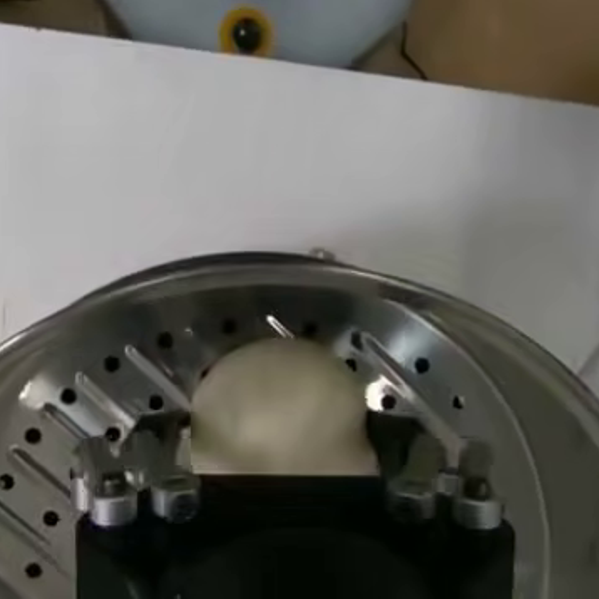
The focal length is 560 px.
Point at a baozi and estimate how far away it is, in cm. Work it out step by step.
Location: (275, 407)
Edges: (193, 406), (365, 406)
Apparent size = 365 − 193 = 172 px
Real size ≈ 7.2 cm
Depth = focal length × real size ÷ apparent size = 560 × 7.2 ÷ 172 = 23.4 cm
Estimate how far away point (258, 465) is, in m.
0.227
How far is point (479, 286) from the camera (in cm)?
40.8
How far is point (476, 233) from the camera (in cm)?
40.5
